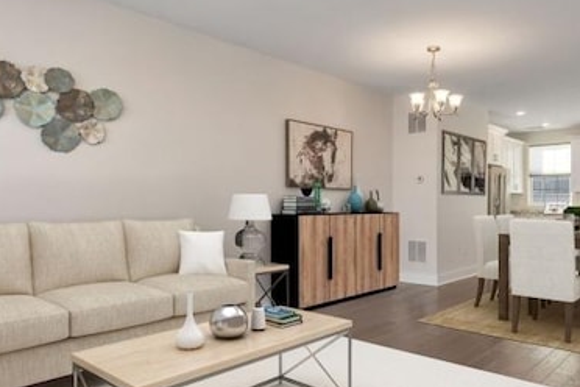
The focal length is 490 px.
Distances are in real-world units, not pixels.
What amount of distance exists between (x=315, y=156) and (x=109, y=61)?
92.8 inches

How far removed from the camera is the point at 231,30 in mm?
4396

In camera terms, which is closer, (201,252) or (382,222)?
(201,252)

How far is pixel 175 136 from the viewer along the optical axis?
4376 millimetres

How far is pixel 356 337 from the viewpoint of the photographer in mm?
3923

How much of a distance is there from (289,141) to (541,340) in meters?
3.05

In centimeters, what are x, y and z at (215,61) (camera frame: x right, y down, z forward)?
(-67, -122, 466)

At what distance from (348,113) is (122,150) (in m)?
2.87

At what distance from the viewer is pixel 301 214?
495 cm

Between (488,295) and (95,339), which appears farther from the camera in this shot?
(488,295)

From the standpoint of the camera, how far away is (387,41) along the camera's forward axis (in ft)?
14.4

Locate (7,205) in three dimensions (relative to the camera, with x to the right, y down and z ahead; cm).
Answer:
(-187, 8, 353)

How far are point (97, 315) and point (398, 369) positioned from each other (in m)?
1.86

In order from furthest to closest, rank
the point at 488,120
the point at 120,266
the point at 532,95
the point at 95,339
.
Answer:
1. the point at 488,120
2. the point at 532,95
3. the point at 120,266
4. the point at 95,339

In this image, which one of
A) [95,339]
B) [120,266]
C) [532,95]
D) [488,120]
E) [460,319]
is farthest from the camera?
[488,120]

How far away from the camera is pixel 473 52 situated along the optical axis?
459cm

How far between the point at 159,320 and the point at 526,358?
249cm

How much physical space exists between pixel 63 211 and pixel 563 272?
378 cm

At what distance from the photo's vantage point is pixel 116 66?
403 cm

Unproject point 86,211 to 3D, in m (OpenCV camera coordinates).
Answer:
(-1.50, 0.13, 3.88)

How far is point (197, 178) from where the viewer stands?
14.9ft

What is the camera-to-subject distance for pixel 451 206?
659 centimetres

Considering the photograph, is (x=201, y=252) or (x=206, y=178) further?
(x=206, y=178)
